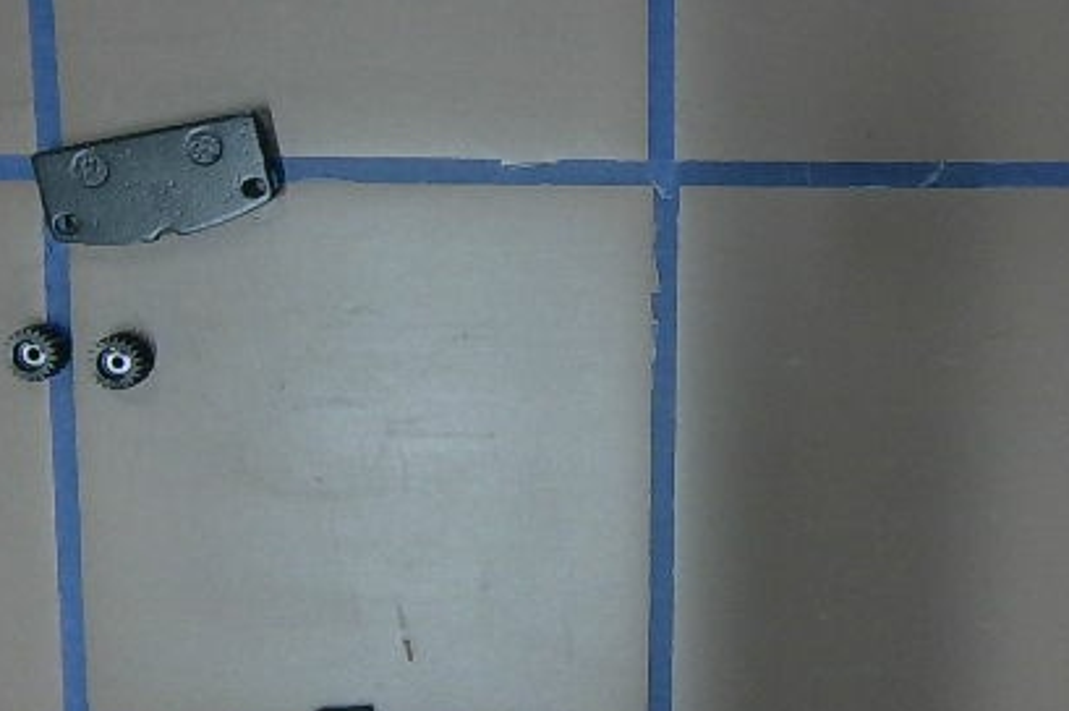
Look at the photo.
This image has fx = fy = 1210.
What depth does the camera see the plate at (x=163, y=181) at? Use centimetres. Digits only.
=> 46.4
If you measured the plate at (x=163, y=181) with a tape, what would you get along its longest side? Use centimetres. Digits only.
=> 9.3
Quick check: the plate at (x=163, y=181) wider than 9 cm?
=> No
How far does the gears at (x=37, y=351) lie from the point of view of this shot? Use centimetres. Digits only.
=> 47.7
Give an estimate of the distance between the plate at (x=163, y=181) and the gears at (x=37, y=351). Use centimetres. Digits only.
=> 8.6
